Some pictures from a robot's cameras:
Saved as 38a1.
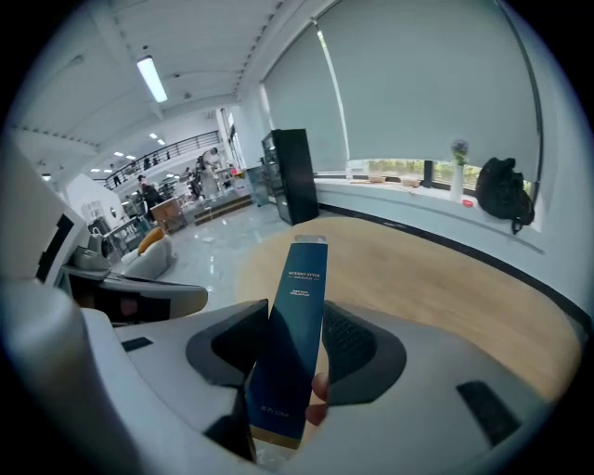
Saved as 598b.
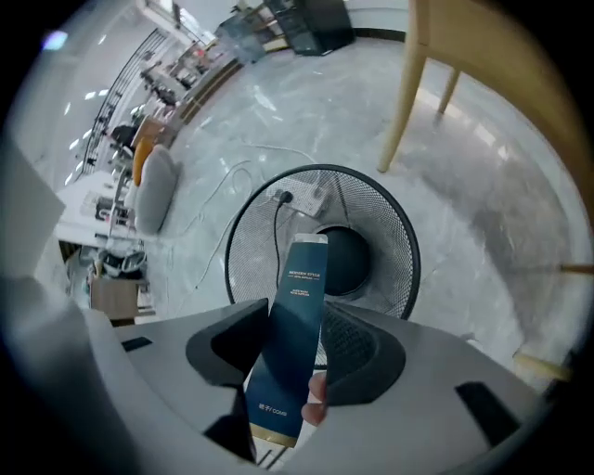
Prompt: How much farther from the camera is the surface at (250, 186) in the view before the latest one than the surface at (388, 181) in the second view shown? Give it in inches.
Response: 93.0

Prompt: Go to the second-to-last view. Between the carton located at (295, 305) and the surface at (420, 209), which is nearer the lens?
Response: carton located at (295, 305)

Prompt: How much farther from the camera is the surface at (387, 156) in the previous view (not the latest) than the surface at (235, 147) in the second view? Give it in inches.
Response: 14.1

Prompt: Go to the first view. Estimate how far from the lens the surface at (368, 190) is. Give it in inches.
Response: 46.7

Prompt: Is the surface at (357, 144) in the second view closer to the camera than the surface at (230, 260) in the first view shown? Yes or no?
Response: yes

